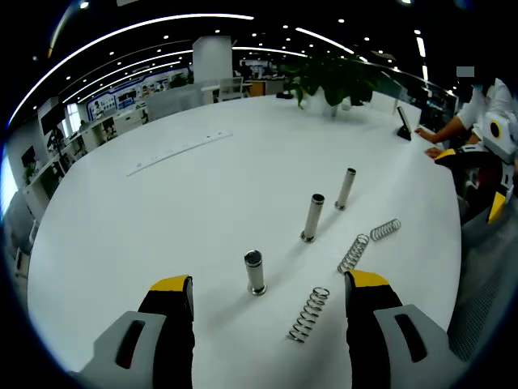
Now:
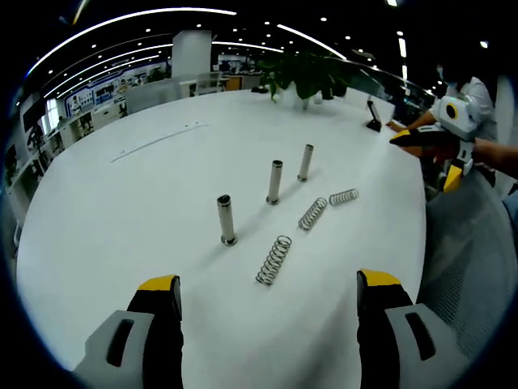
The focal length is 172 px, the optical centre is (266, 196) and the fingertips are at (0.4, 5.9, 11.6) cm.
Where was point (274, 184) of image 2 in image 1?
[312, 222]
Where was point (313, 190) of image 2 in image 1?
[352, 221]
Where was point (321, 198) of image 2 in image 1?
[363, 235]
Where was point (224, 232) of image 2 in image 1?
[252, 282]
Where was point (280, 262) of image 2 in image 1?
[315, 318]
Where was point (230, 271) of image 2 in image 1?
[258, 326]
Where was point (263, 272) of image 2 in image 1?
[296, 329]
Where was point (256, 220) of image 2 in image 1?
[288, 261]
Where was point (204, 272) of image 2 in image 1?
[228, 325]
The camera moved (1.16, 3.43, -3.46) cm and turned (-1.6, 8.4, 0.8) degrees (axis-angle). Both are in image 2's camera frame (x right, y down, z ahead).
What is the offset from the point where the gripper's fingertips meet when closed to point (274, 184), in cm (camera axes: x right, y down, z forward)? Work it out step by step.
Match in image 1: (312, 222)
Lens distortion: small
Without the rotation = (312, 222) rotated by (1.6, -8.4, -0.8) degrees = (286, 216)
Shift in y = 216 - 184 = 32 px
Pixels from centre = 216 - 196 = 20 px
Depth = (focal length * move down - pixels from centre * move ahead) / shift = (172 * 3.43 - 20 * (-3.46)) / 32 = (589.96 - (-69.2)) / 32 = 659.16 / 32 = 20.6 cm
Right of the camera = (x - centre x) * depth / focal length = (274 - 266) * 20.6 / 172 = 1.0 cm
Down from the camera = (y - centre y) * depth / focal length = (184 - 196) * 20.6 / 172 = -1.4 cm
From the fingertips = (right, down, depth) - fingertips = (1.0, -1.4, 20.6) - (0.4, 5.9, 11.6) = (0.6, -7.3, 9.0) cm
Between the fingers? no
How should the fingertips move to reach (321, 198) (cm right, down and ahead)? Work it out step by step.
Match in image 1: (363, 235)
Lens distortion: too large to triangulate
Estimated depth ~ 22.0 cm
Right of the camera ~ 7.3 cm
Down from the camera ~ 0.4 cm
From the fingertips = (right, down, depth) - fingertips = (7.3, 0.4, 22.0) - (0.4, 5.9, 11.6) = (6.9, -5.5, 10.4) cm
Between the fingers? no
